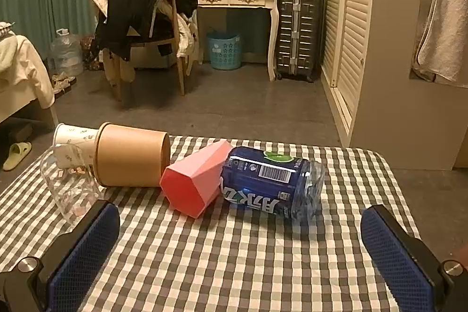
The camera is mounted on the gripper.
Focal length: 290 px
> Would pulling the brown paper cup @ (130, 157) to the right bring it closer to the centre of the photo?
Yes.
> If you stood facing the lens, would the brown paper cup be on your right compared to the blue bottle @ (284, 185)?
Yes.
